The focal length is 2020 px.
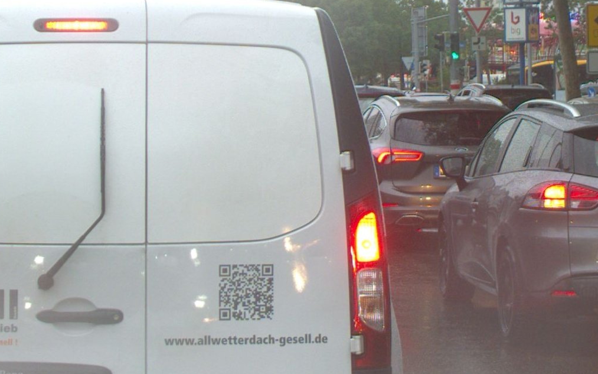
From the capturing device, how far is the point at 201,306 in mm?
5477

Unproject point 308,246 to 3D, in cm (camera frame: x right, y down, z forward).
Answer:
(2, 16, 553)

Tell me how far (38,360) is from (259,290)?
628 millimetres

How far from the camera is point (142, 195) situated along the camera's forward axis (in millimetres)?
5459

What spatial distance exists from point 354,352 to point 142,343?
0.57m

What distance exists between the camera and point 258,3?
218 inches

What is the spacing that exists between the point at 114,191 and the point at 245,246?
39 cm

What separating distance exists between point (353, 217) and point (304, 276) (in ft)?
0.70

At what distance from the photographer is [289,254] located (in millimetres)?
5541

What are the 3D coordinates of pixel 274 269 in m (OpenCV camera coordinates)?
(-0.07, 0.22, 5.50)

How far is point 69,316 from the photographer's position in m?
5.45

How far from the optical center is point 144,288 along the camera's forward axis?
5.47 meters

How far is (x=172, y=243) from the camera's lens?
5481 millimetres

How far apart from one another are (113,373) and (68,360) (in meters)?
0.13

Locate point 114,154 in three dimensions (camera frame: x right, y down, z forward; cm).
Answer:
(-50, -9, 549)

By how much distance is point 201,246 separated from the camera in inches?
216

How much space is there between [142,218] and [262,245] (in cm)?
33

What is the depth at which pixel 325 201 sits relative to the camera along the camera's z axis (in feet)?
18.1
